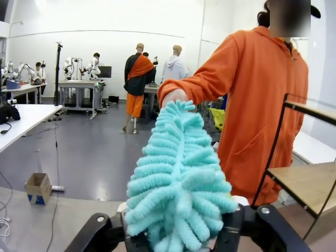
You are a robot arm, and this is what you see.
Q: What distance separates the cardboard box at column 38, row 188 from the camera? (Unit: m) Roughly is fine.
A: Approx. 1.4 metres
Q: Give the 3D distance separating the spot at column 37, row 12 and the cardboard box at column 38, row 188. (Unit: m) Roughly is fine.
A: Approx. 6.4 metres
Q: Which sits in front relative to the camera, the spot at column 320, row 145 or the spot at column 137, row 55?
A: The spot at column 320, row 145
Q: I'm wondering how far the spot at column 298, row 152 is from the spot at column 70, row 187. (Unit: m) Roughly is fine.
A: Approx. 2.1 metres
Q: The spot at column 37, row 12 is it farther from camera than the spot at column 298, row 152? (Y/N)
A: Y
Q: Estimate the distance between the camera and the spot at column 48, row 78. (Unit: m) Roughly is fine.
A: Approx. 5.4 metres
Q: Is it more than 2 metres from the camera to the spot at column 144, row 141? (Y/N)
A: Y
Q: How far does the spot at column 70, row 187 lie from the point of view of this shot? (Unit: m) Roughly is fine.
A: Approx. 1.8 metres
